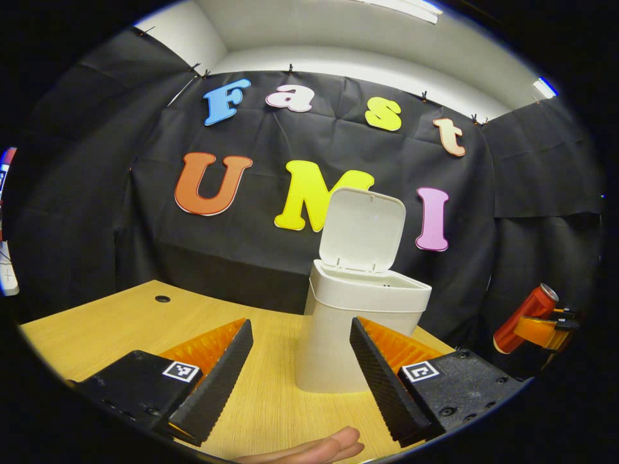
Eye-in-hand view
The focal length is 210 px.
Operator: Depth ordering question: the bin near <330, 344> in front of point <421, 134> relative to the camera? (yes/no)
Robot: Yes.
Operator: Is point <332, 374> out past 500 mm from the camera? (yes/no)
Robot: No.
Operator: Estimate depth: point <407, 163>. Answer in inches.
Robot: Looks like 30.2 in.
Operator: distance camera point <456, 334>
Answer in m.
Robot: That's 0.620 m.
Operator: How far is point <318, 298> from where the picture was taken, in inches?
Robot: It's 10.2 in away.
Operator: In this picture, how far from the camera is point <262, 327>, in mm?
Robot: 520 mm.
